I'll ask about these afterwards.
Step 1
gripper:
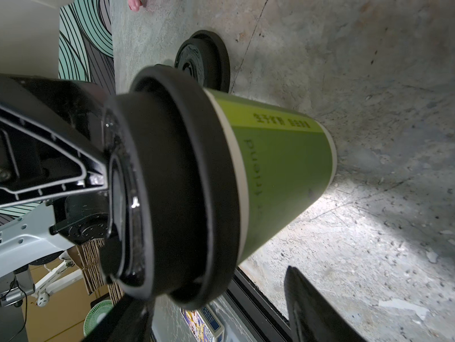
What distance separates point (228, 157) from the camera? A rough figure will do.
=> Close to 6 centimetres.
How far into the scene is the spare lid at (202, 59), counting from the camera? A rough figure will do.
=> The depth is 18 centimetres.
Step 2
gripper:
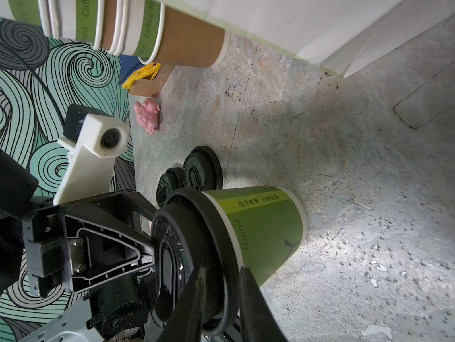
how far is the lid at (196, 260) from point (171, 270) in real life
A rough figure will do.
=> Straight line: 3 centimetres.
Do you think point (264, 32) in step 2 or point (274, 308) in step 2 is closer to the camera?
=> Point (264, 32) in step 2, I think.
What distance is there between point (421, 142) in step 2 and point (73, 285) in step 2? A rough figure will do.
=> Roughly 27 centimetres in a straight line.
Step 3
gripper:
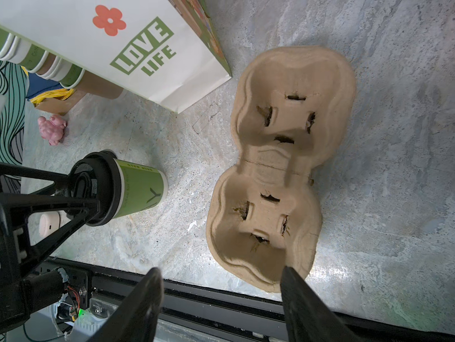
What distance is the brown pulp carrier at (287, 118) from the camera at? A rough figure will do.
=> Somewhere near 22 centimetres.
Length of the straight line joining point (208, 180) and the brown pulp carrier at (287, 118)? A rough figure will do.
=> Roughly 14 centimetres.
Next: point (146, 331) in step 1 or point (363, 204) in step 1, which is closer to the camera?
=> Point (146, 331) in step 1 is the nearer one.
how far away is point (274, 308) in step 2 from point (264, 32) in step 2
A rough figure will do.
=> That's roughly 25 centimetres.
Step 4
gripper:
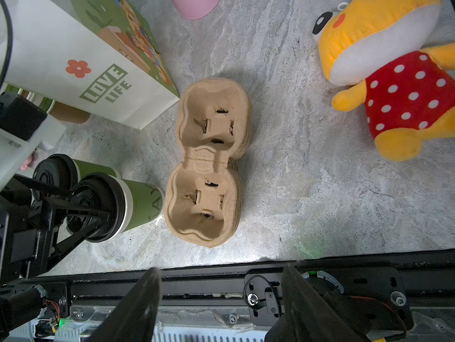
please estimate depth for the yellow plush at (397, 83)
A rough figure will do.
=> It's roughly 22 centimetres from the lens.
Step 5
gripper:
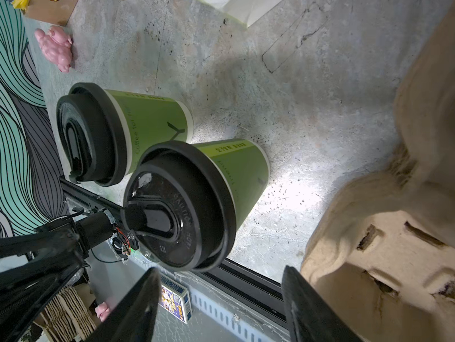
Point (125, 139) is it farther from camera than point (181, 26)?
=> no
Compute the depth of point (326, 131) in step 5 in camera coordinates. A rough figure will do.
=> Around 17 centimetres.
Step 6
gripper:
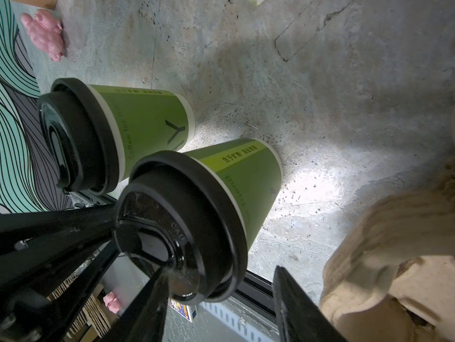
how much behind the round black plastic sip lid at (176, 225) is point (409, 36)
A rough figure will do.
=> 2 centimetres behind.
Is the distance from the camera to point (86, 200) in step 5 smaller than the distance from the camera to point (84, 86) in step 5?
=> no
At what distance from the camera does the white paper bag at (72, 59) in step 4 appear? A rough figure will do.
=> Close to 22 centimetres.
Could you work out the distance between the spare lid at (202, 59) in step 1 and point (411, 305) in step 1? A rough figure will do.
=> Close to 22 centimetres.
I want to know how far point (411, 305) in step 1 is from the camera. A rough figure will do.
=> Close to 11 centimetres.
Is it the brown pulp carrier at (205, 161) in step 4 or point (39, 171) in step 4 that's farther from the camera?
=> I'd go with point (39, 171) in step 4.
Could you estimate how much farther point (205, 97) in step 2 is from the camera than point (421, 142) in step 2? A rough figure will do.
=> Estimated 16 centimetres.
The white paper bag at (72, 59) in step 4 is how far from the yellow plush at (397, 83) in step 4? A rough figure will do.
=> Looks like 37 centimetres.
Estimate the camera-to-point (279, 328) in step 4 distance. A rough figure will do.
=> Estimated at 8 centimetres.
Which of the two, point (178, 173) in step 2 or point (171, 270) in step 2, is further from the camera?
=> It would be point (178, 173) in step 2.
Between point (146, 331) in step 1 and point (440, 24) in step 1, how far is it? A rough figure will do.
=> Looks like 18 centimetres.
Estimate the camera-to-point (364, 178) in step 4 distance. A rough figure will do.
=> 27 centimetres or so.
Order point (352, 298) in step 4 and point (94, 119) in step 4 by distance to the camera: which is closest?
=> Point (352, 298) in step 4, it seems.
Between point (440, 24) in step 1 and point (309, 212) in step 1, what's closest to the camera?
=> Should be point (440, 24) in step 1.
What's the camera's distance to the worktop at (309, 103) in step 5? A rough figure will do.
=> Around 17 centimetres.
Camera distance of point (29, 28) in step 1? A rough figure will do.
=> 11 centimetres.
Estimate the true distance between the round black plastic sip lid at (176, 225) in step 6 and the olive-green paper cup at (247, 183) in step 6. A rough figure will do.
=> 5 centimetres or so.
